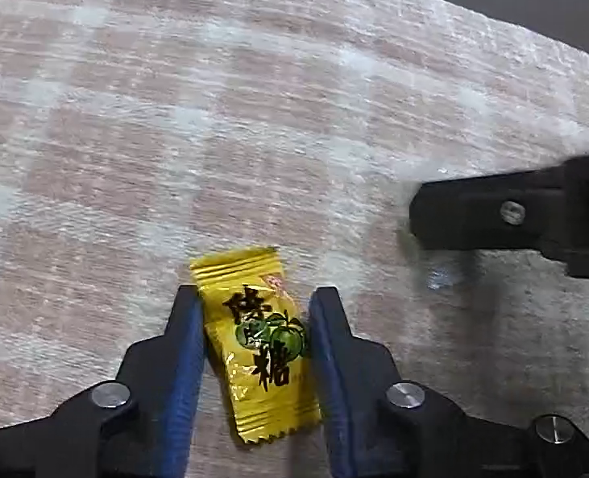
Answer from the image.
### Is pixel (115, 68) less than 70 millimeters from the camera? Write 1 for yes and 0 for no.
0

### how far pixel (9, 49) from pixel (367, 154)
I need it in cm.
About 12.5 centimeters

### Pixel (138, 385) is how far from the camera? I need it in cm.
About 8.5 centimeters

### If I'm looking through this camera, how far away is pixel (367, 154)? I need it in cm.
About 15.2 centimeters

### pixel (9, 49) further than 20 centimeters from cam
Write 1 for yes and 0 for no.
0

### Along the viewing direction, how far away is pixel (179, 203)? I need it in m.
About 0.133 meters

